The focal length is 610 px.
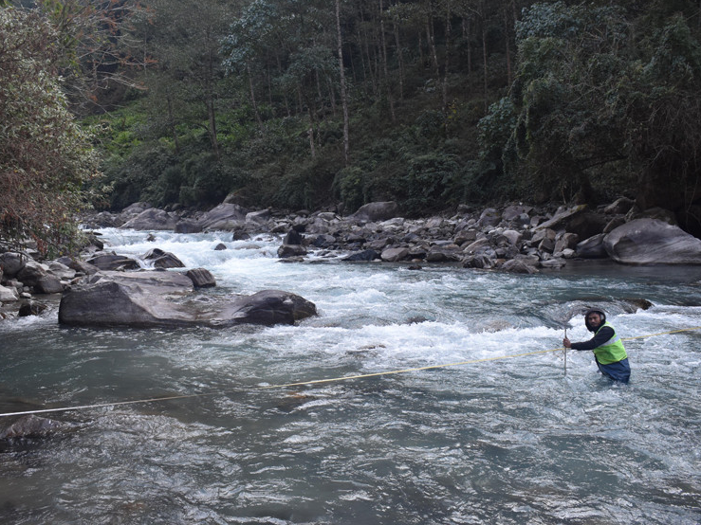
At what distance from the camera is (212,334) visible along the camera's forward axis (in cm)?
901

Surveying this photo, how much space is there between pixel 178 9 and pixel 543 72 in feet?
68.4

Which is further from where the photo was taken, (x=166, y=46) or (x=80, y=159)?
(x=166, y=46)

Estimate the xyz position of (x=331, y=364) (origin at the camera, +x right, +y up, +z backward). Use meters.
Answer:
(-0.23, -1.24, -7.46)

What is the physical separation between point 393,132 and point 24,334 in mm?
21951

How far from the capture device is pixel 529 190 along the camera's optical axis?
21.2m

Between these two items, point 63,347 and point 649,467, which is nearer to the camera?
point 649,467

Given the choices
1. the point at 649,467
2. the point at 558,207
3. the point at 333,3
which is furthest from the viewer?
the point at 333,3

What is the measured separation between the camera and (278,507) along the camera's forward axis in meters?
4.19

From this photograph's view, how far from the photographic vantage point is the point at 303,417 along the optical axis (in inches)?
227

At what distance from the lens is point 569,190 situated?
64.5 feet

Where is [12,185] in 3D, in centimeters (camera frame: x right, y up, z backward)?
(-395, 90, -699)

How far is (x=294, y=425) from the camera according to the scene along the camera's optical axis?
18.3ft

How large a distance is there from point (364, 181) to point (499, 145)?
19.8 ft

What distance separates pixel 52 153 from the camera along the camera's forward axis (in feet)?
25.3

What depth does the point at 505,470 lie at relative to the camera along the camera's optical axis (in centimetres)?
470

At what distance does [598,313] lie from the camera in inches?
265

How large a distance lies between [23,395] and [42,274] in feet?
24.6

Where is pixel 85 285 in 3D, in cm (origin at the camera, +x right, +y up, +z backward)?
(-486, -42, -1109)

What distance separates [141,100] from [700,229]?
34273 mm

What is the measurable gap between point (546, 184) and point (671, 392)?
14226 millimetres

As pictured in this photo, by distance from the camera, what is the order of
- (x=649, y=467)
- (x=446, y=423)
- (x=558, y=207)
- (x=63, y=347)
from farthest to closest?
1. (x=558, y=207)
2. (x=63, y=347)
3. (x=446, y=423)
4. (x=649, y=467)
